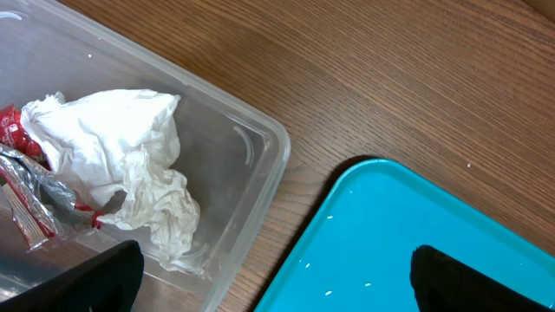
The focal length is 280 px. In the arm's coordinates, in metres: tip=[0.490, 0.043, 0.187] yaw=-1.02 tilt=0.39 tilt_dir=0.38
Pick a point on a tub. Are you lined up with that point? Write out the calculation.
Tub: at (261, 165)
Going straight down, the gripper lands at: (267, 197)
Offset right in the picture ≈ -0.003 m
Offset up in the picture ≈ 0.012 m
Picture right, in the arm's axes = (cos(yaw), sin(yaw)) = (cos(-1.02), sin(-1.02)) = (0.523, -0.852)
Picture up, in the arm's axes = (-sin(yaw), cos(yaw)) = (0.852, 0.523)
Move = offset right · picture right + offset up · picture up = -0.003 · (0.523, -0.852) + 0.012 · (0.852, 0.523) = (0.009, 0.009) m
New position = tip + move = (0.490, 0.043) + (0.009, 0.009) = (0.499, 0.052) m
Length of the move = √(0.009² + 0.009²) = 0.013 m
Lined up (within 0.02 m)? 0.013 < 0.02, so yes
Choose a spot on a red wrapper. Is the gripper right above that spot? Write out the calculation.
Red wrapper: at (13, 130)
Going straight down, the gripper lands at: (267, 197)
Offset right in the picture ≈ -0.208 m
Offset up in the picture ≈ 0.043 m
Picture right, in the arm's axes = (cos(yaw), sin(yaw)) = (cos(-1.02), sin(-1.02)) = (0.523, -0.852)
Picture up, in the arm's axes = (-sin(yaw), cos(yaw)) = (0.852, 0.523)
Move = offset right · picture right + offset up · picture up = -0.208 · (0.523, -0.852) + 0.043 · (0.852, 0.523) = (-0.072, 0.200) m
New position = tip + move = (0.490, 0.043) + (-0.072, 0.200) = (0.418, 0.243) m
Length of the move = √((-0.072)² + 0.200²) = 0.213 m
Lined up (within 0.02 m)? 0.213 ≥ 0.02, so no
